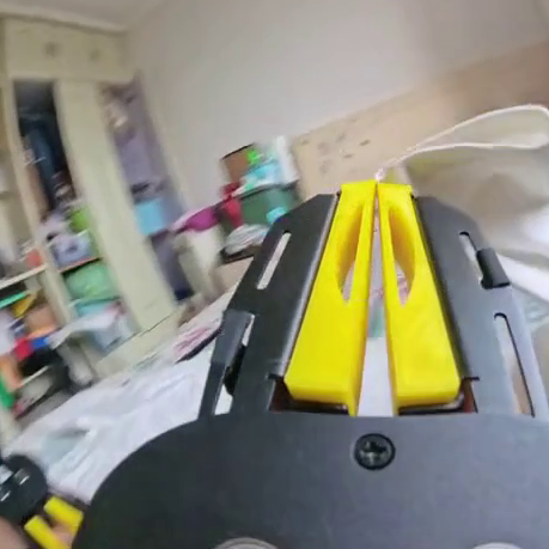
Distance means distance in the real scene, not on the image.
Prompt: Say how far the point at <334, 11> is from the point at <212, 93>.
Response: 153 cm

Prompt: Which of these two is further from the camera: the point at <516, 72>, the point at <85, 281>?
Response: The point at <85, 281>

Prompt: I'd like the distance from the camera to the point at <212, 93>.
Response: 330 cm

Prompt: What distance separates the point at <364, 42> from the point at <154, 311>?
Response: 335 cm

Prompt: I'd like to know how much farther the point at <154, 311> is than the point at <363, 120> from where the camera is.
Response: 104 cm

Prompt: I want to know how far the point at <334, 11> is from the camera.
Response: 240 cm

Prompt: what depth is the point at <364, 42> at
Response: 239 cm

